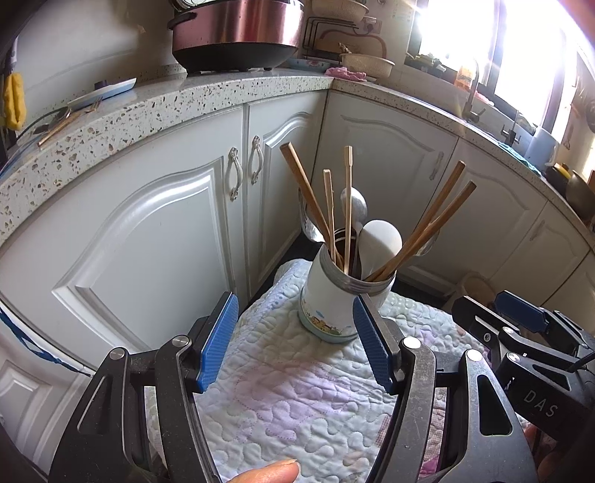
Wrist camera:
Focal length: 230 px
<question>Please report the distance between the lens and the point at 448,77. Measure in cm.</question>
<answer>74.6 centimetres.</answer>
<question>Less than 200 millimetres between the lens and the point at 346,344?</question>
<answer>No.</answer>
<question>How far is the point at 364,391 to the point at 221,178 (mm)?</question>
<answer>393 millimetres.</answer>
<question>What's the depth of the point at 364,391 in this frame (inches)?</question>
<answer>9.2 inches.</answer>
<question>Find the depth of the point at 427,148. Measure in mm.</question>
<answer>605 millimetres.</answer>
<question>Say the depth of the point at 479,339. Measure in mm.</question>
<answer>90 millimetres.</answer>
